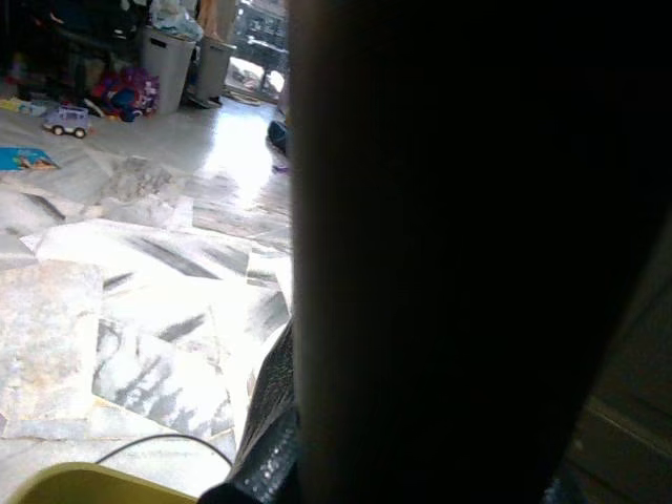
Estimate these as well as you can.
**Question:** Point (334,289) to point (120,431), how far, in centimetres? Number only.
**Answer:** 102.4

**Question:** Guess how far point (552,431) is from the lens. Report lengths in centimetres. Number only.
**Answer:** 6.8

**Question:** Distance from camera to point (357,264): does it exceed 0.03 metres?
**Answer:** yes

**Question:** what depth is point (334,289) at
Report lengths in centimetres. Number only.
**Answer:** 6.5

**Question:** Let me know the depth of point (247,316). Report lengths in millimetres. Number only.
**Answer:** 1353

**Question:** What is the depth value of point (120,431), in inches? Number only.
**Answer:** 35.4

